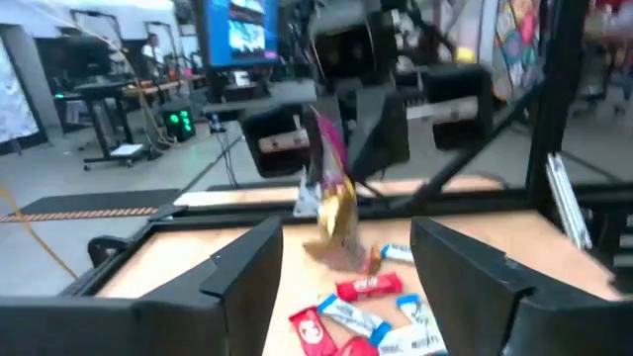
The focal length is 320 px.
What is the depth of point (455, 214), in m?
0.58
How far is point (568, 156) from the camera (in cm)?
282.4
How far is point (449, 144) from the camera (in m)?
0.24
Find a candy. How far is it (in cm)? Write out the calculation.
Position in the image: (381, 285)
Edges: (337, 293), (400, 281)
Apparent size = √((400 - 337)² + (293 - 281)²) = 64 px
Real size ≈ 8.7 cm
Distance from the camera = focal length · real size / apparent size = 320 · 8.7 / 64 = 43.5 cm
